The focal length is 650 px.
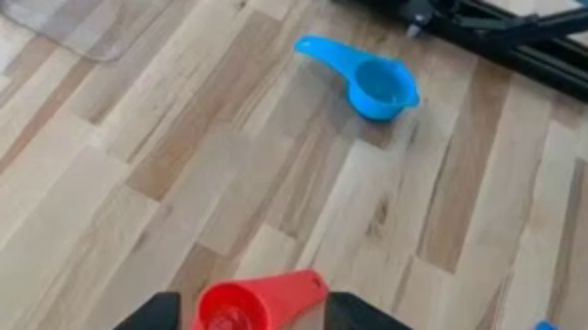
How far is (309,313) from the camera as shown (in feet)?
1.79

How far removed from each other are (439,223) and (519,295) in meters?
0.10

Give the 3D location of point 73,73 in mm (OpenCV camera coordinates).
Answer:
(-221, -92, 630)

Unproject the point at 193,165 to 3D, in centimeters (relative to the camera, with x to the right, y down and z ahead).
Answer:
(-9.6, 0.0, 60.4)

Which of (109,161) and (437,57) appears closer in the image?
(109,161)

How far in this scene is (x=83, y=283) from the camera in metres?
0.51

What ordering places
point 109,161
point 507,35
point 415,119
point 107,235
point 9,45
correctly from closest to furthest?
point 107,235 < point 109,161 < point 9,45 < point 415,119 < point 507,35

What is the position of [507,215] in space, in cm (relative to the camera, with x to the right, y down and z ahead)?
(20.8, 5.1, 67.4)

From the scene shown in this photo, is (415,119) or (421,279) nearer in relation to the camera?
(421,279)

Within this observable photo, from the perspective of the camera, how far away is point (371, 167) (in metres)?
0.66

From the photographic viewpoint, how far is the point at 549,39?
2.560 ft

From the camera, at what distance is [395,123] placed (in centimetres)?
70.7

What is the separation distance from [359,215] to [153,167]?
7.81 inches

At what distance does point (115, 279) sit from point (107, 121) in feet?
0.55

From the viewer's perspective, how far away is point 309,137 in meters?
0.66

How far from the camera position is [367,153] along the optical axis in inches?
26.43

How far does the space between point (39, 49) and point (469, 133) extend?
45.9 cm

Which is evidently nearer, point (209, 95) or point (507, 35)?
point (209, 95)

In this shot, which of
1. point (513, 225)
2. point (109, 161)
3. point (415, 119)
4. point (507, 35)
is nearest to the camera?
point (109, 161)

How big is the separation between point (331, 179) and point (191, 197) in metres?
0.14

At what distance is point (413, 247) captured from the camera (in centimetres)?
61.8

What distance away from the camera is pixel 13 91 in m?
0.60

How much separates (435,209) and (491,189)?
7.4 centimetres
